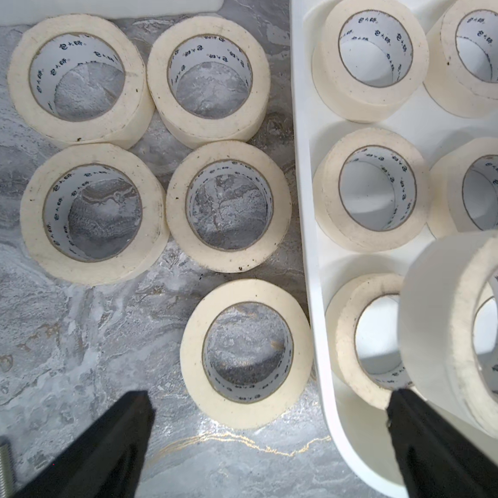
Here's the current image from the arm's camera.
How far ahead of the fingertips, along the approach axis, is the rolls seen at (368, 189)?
24.6 cm

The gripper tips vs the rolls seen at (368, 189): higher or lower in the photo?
lower

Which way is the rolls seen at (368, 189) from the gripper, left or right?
right

